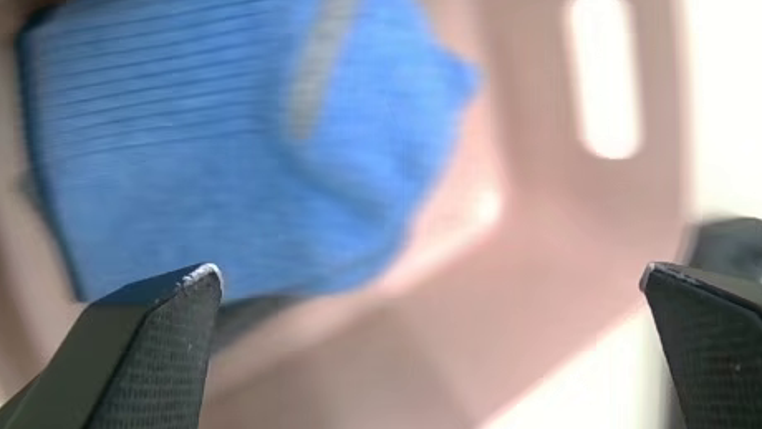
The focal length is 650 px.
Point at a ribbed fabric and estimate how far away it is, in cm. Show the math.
Position in the image: (249, 111)
Endpoints: (32, 161), (469, 95)
Span in pixels = sqrt((469 - 32)^2 + (161 - 95)^2) = 442 px
Actual span: about 12.0 cm
Distance = focal length * actual span / span in pixels = 650 * 12.0 / 442 = 17.6 cm
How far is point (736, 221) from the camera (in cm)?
42.0
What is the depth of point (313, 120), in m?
0.168
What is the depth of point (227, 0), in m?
0.158
